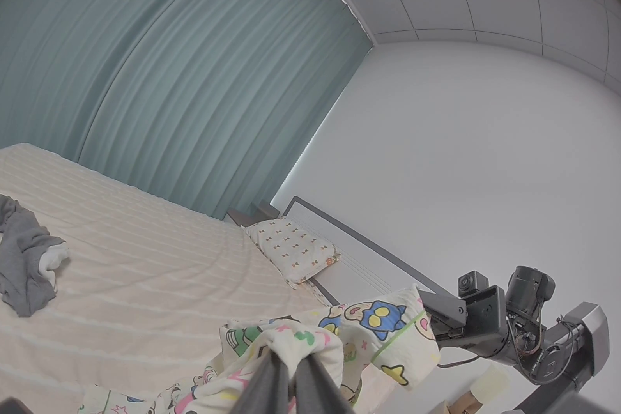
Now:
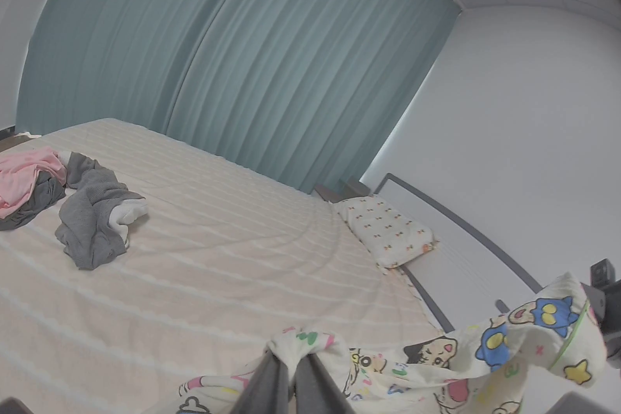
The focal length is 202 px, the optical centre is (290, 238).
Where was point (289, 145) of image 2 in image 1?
[202, 172]
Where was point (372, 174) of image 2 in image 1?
[280, 197]
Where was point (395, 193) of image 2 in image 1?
[301, 214]
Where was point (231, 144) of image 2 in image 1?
[144, 171]
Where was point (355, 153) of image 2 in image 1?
[265, 178]
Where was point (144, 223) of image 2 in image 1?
[67, 267]
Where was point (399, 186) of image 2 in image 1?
[305, 208]
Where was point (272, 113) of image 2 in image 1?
[186, 141]
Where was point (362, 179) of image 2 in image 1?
[272, 202]
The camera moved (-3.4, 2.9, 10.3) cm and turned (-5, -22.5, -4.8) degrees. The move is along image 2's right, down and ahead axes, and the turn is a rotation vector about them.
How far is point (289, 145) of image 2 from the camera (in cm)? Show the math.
In image 1: (202, 172)
Lens distortion: too large to triangulate
Depth ≈ 151.3 cm
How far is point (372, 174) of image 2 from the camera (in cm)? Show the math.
In image 1: (280, 197)
Lens distortion: small
With the camera's turn undone = (280, 197) rotated by (5, 22.5, 4.8) degrees = (368, 178)
Disparity in x = 368 - 372 = -4 px, too small to triangulate
Depth ≈ 169.8 cm
